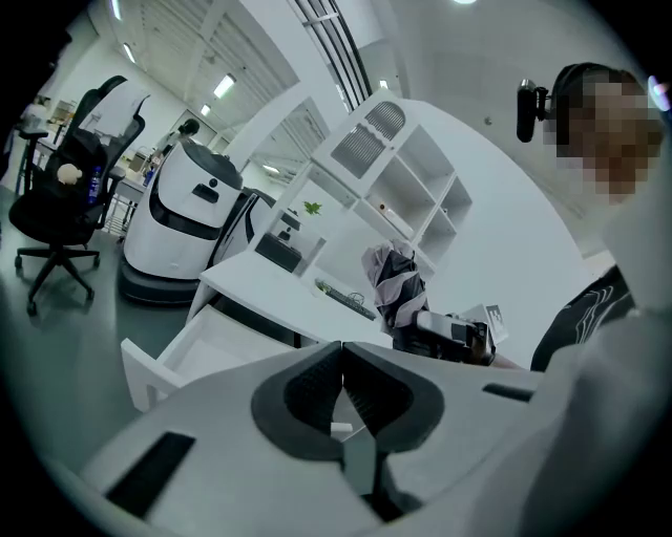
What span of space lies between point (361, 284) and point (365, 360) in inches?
50.97

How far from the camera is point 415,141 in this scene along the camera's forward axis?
808mm

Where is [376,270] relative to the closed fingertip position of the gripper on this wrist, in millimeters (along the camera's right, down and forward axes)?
(46, -48, 103)

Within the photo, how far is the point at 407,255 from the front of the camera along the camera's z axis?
19.8cm

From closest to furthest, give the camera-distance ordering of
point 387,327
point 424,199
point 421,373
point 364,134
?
point 421,373 → point 387,327 → point 364,134 → point 424,199

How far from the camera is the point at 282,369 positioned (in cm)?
6.8

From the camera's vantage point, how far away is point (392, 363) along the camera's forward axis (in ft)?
0.241

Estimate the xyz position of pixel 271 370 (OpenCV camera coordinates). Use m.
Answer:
(-0.032, 0.052, 0.067)

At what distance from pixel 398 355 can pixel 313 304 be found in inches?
21.95

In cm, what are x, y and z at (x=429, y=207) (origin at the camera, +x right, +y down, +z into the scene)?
(57.1, -36.7, 86.2)

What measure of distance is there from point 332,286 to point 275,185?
16.998 feet

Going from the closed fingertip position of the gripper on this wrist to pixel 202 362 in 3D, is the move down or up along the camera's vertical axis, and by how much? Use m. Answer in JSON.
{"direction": "down", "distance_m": 0.195}

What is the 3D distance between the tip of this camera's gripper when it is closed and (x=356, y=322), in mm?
683

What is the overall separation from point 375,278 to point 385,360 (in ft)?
0.473

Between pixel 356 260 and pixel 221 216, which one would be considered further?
pixel 356 260

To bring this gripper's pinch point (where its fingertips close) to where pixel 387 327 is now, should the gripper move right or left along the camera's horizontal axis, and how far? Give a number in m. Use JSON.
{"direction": "right", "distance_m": 0.061}

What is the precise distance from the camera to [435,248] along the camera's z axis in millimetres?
1022

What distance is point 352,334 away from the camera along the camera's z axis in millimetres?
590

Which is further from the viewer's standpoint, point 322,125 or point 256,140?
point 322,125

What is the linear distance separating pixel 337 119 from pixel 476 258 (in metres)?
2.416

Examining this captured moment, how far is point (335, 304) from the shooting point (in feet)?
2.653

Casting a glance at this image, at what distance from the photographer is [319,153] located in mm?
607

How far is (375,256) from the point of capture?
8.57 inches

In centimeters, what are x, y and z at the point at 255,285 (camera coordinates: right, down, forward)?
(-24.8, 5.9, 45.0)

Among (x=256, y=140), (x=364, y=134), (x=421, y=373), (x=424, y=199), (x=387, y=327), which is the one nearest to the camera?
(x=421, y=373)

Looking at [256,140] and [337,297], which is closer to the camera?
[337,297]

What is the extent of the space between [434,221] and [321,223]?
1.047m
